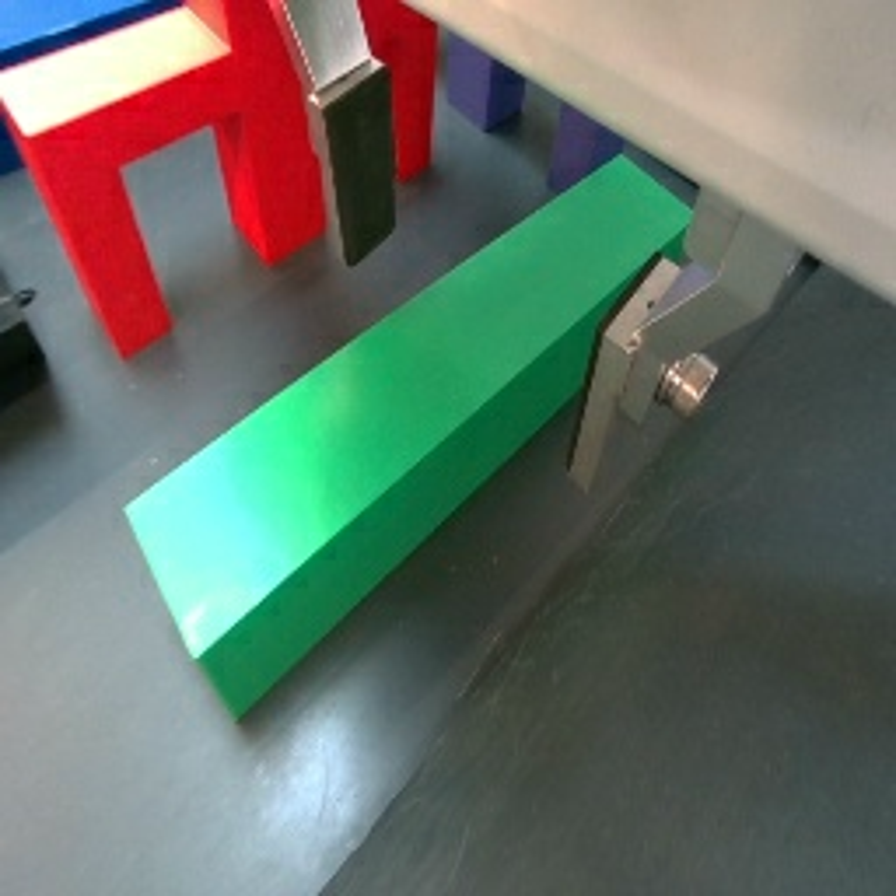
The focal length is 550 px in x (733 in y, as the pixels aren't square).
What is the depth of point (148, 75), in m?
0.165
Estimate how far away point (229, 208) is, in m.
0.245
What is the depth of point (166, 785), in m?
0.140
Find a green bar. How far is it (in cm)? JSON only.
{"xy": [257, 547], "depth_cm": 13.1}
